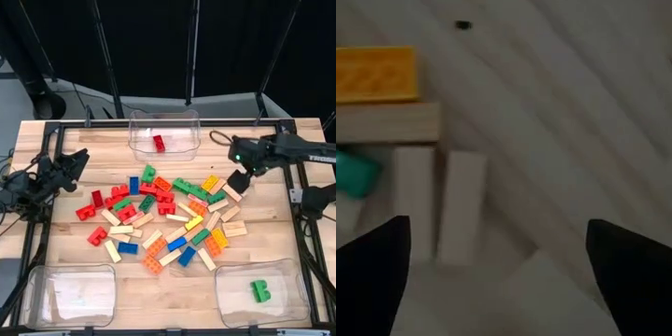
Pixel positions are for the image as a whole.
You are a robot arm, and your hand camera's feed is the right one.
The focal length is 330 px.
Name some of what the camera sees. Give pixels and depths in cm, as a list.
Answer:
- yellow brick [361, 74]: 18.6 cm

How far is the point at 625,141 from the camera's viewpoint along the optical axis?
0.248 metres

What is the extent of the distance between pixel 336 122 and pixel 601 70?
0.182 m

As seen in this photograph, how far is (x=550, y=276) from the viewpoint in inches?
9.52

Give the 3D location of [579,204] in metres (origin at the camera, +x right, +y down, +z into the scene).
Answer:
(0.053, 0.026, 0.244)

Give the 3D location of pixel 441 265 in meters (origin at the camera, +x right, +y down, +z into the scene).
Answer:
(-0.043, 0.067, 0.224)

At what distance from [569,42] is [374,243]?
8.04 inches

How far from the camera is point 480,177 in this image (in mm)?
220

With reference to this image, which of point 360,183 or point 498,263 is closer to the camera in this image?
point 360,183

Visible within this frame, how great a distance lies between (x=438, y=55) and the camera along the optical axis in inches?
8.59

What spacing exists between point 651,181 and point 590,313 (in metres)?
0.107

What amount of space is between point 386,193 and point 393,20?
0.373 feet

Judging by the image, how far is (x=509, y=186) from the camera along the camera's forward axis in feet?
0.763

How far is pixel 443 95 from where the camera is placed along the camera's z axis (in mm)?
220

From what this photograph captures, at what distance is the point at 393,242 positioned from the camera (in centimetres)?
8.4

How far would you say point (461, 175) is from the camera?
8.57 inches

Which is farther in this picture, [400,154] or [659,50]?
[659,50]
